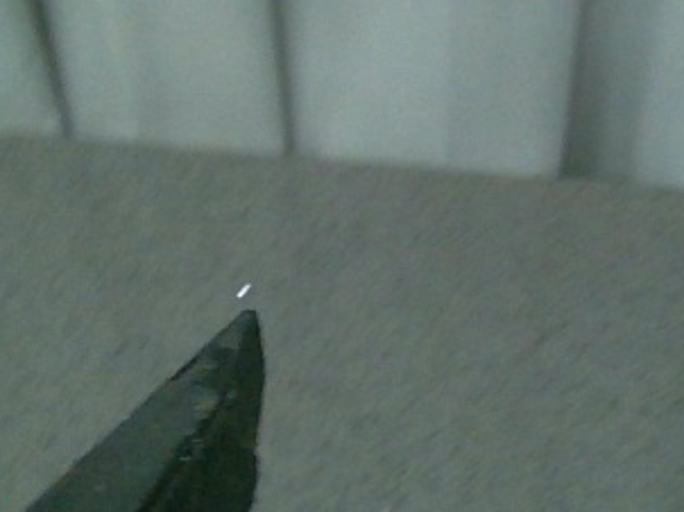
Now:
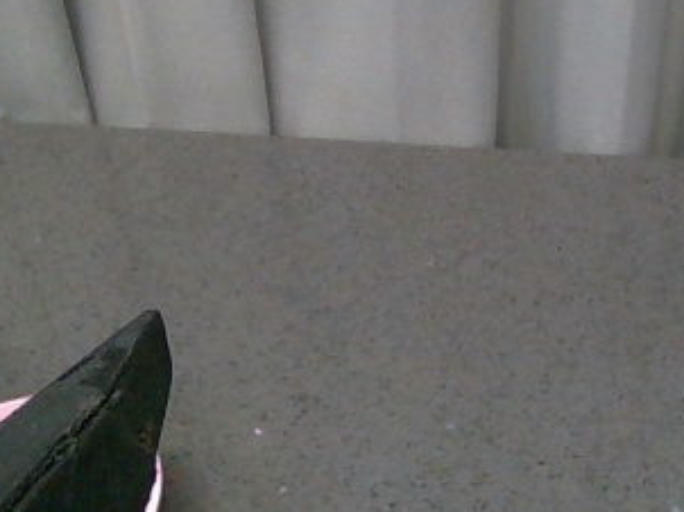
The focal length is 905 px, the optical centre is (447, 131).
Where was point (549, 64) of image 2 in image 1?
[634, 78]
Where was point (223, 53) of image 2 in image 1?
[229, 57]
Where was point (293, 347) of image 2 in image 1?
[332, 478]
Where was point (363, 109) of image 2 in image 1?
[402, 127]
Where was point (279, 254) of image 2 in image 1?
[307, 333]
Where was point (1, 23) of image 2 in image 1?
out of view
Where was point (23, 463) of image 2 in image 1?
on the gripper
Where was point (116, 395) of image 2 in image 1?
on the gripper
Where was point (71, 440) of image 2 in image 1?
on the gripper
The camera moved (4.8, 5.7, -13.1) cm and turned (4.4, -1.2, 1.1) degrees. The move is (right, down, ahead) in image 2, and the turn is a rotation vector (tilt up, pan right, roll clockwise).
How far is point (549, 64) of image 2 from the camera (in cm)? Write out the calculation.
In image 1: (634, 78)
Lens distortion: small
With the camera's turn undone = (634, 78) rotated by (-4.4, 1.2, -1.1) degrees = (653, 144)
Shift in x = 653 - 549 = 104 px
Pixels from centre = 653 - 447 = 206 px
Depth = (focal length * move right - pixels from centre * move ahead) / shift = (905 * 4.8 - 206 * (-13.1)) / 104 = (4344 - (-2698.6)) / 104 = 7042.6 / 104 = 67.7 cm
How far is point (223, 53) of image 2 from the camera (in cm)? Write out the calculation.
In image 1: (229, 57)
Lens distortion: small
With the camera's turn undone = (229, 57) rotated by (-4.4, 1.2, -1.1) degrees = (249, 131)
Shift in y = 131 - 53 = 78 px
Pixels from centre = 131 - 131 = 0 px
Depth = (focal length * move down - pixels from centre * move ahead) / shift = (905 * 5.7 - 0 * (-13.1)) / 78 = (5158.5 - 0) / 78 = 5158.5 / 78 = 66.1 cm
